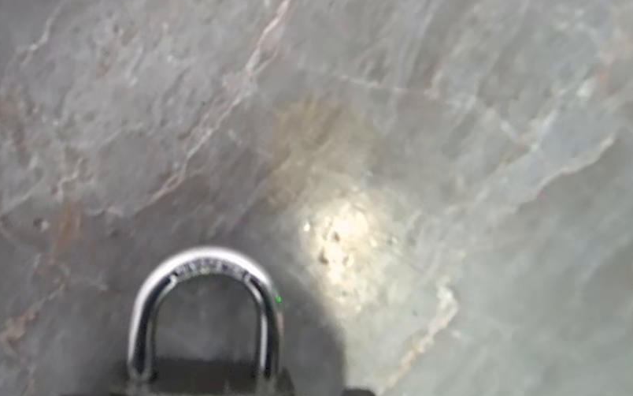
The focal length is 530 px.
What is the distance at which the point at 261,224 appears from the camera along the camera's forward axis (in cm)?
9.7

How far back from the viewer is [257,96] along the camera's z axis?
9.1cm

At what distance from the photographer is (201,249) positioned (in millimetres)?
94

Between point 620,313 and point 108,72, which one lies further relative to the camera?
point 620,313

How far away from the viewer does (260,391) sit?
0.096 m

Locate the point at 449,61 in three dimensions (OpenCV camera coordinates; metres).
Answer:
(0.022, -0.023, 0.098)

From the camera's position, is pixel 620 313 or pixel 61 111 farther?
pixel 620 313

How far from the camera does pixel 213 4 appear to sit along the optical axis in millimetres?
84

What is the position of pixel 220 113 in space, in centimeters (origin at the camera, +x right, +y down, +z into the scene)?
(-1.7, -1.4, 9.0)

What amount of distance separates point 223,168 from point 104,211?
22 mm

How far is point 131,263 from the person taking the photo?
0.093 m

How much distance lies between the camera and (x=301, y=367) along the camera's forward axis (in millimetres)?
107

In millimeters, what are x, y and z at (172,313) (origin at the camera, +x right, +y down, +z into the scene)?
(-27, 20, 98)

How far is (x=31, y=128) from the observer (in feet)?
0.269

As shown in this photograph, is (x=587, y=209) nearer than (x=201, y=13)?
No

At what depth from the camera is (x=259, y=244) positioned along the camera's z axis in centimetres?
9.8

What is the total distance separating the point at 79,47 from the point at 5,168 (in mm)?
24

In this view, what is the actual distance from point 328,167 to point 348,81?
1.5cm

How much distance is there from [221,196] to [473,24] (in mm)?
52

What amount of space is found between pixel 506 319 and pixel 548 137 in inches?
1.30

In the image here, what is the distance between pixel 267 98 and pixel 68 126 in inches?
1.36
